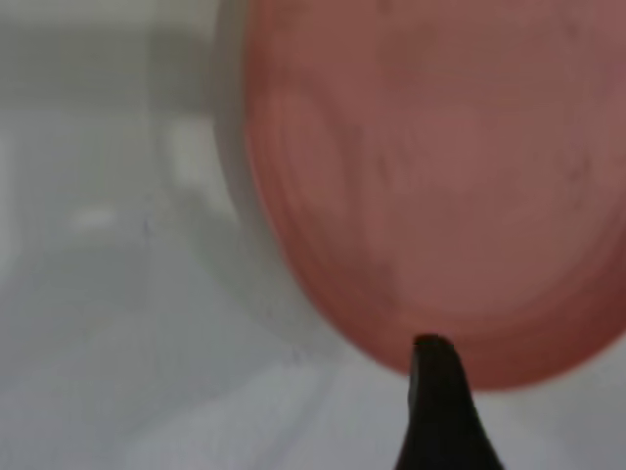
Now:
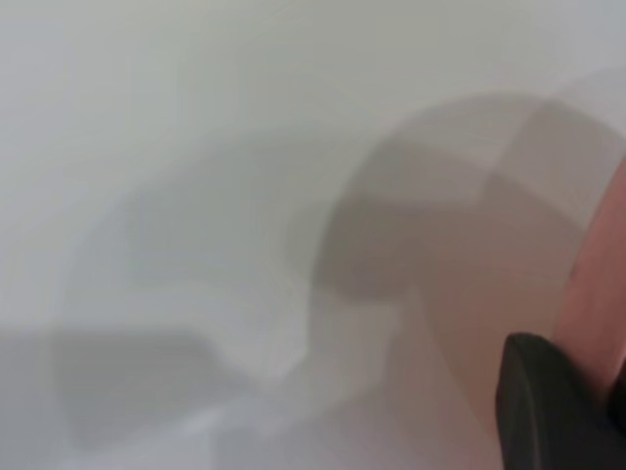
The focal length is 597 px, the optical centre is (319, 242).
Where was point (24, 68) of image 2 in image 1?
out of view
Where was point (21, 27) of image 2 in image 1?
out of view
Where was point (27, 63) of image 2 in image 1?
out of view
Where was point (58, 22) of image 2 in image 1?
out of view
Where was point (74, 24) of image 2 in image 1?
out of view
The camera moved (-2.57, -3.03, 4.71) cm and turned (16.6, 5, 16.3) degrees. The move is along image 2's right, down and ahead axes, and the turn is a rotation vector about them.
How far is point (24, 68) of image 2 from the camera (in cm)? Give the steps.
Match in image 1: out of view, so can't triangulate
Depth by eye: about 15.0 cm
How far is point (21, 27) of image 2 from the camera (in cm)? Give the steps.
Match in image 1: out of view, so can't triangulate
Depth by eye: about 15.2 cm
